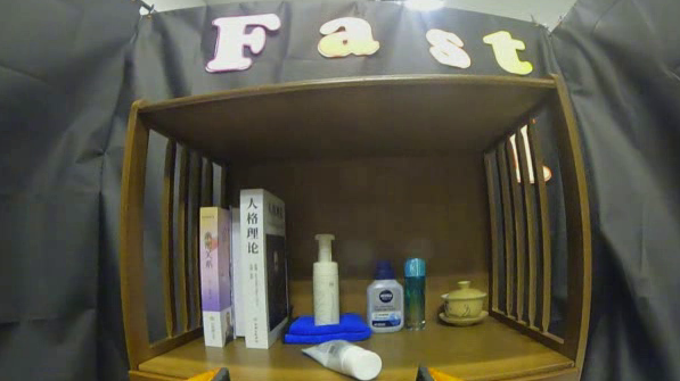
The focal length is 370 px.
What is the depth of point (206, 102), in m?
0.435
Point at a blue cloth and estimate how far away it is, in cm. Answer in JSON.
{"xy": [303, 333], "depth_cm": 55.3}
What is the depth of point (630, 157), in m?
0.996
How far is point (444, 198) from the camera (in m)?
0.718
